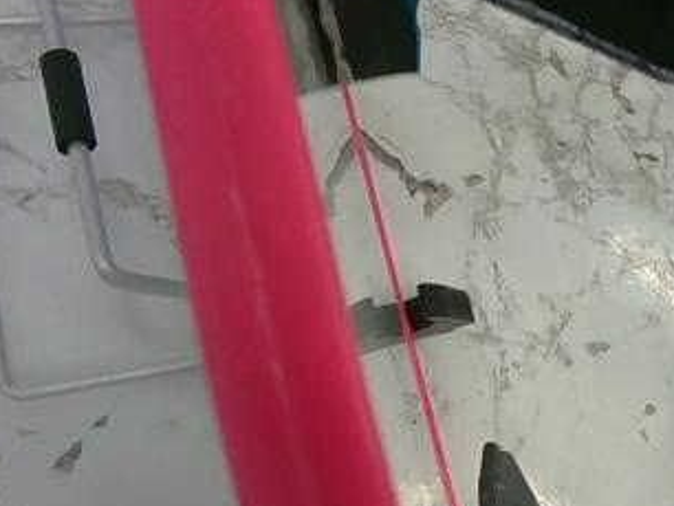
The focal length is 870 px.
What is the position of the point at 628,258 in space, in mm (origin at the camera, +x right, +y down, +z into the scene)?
(129, 2, 373)

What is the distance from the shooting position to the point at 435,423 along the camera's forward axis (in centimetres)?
32.9

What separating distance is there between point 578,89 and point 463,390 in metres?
0.163

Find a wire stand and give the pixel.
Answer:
[89,210]

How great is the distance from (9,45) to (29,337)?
0.123 m

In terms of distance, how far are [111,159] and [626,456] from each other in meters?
0.236

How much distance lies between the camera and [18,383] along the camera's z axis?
317 mm

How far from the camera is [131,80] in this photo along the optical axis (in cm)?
37.6

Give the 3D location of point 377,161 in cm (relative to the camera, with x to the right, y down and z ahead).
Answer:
(1.8, -3.8, 37.5)

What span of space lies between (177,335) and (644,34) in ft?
0.695

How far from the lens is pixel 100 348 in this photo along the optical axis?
1.069 feet

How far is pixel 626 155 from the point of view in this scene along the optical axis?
39.6 cm

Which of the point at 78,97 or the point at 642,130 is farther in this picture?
the point at 642,130

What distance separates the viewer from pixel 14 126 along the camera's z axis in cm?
35.9

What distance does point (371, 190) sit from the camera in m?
0.369

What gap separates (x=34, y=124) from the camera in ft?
1.184

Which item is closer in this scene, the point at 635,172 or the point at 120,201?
the point at 120,201

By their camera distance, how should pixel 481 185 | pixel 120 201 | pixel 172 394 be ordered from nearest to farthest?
pixel 172 394
pixel 120 201
pixel 481 185
